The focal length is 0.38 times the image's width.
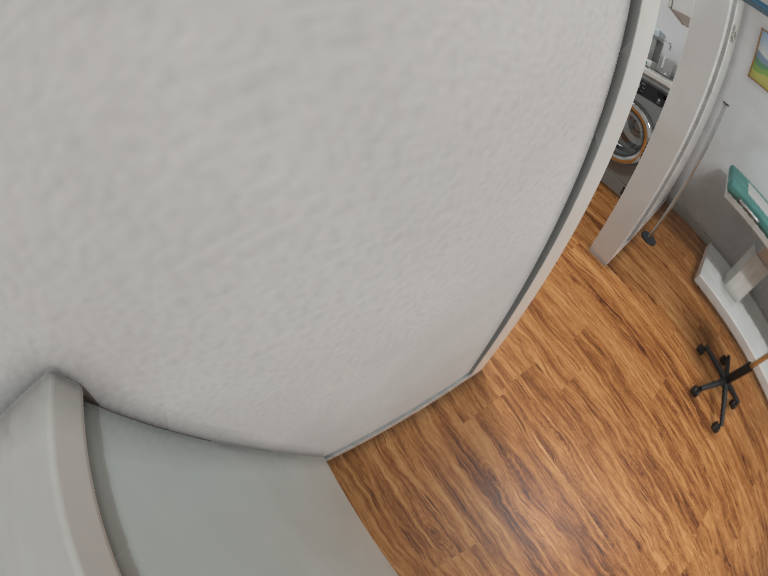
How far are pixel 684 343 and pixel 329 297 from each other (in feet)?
5.663

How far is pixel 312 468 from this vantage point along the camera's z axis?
614 mm

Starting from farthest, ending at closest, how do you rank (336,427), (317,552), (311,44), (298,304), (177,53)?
(336,427) > (317,552) > (298,304) > (311,44) > (177,53)

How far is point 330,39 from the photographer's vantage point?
8.4 centimetres

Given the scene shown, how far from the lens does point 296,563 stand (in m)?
0.257

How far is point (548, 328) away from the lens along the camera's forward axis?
103.8 cm

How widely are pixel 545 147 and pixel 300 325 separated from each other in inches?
10.07

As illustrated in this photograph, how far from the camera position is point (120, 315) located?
0.116 m

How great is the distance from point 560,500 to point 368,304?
102.5 cm

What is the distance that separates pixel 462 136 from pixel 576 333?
1165 millimetres

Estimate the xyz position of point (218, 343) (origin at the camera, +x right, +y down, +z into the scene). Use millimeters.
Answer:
(-116, 39, 180)

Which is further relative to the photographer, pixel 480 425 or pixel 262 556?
pixel 480 425

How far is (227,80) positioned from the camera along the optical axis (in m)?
0.077

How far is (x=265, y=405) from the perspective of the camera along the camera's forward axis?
294 mm

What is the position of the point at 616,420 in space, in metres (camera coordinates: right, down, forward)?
(0.893, 0.509, 0.793)

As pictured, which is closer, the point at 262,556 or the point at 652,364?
the point at 262,556

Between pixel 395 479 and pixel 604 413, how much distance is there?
811 millimetres

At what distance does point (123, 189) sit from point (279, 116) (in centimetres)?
7.2

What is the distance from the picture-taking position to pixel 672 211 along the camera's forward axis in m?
1.426

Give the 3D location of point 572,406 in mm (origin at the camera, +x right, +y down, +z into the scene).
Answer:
(690, 434, 857)

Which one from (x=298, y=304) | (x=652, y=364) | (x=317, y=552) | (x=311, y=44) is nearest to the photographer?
(x=311, y=44)

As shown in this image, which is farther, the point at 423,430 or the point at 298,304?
the point at 423,430

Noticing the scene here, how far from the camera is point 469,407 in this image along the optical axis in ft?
2.969
